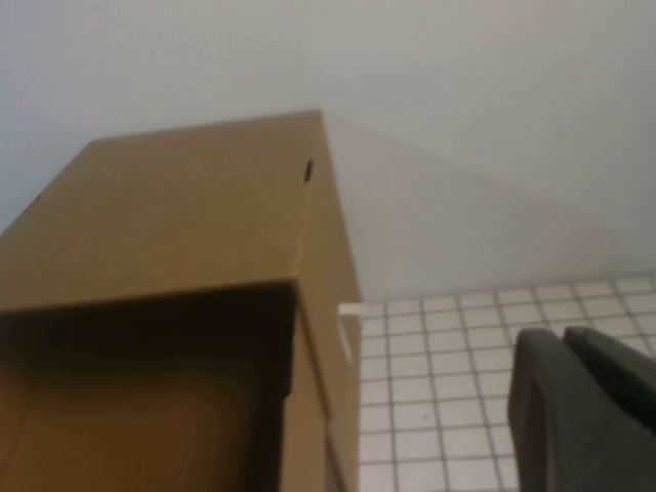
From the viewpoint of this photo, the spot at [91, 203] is 598 mm away.
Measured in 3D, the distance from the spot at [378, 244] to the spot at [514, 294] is 189 mm.
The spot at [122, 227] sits 537 mm from the camera.
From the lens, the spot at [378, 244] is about 802 mm away.
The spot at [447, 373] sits 709 mm from the camera.
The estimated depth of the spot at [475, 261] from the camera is 808 mm.
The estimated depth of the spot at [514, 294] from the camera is 812 mm.
